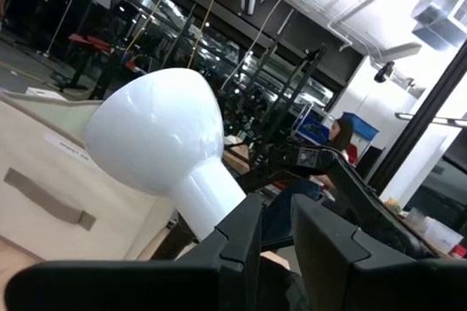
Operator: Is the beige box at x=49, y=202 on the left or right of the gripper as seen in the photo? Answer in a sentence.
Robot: For alignment with the beige box at x=49, y=202, the direction of travel is left.
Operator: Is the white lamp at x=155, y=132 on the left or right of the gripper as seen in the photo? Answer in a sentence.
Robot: For alignment with the white lamp at x=155, y=132, the direction of travel is left.
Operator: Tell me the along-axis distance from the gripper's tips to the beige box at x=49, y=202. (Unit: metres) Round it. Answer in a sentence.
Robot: Measured along the approach axis, the fingertips are short of the beige box at x=49, y=202 by 0.28 metres.
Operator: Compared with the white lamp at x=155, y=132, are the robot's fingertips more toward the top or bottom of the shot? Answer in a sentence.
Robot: The robot's fingertips are nearer the bottom of the shot than the white lamp at x=155, y=132.
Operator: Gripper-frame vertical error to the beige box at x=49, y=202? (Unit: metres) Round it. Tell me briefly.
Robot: You'd move 0.15 metres down.
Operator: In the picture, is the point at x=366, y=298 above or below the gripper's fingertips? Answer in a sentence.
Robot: The point at x=366, y=298 appears below the gripper's fingertips in the picture.
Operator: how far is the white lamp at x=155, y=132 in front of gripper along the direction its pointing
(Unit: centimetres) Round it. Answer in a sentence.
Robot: The along-axis distance from the fingertips to the white lamp at x=155, y=132 works out to 12 centimetres.
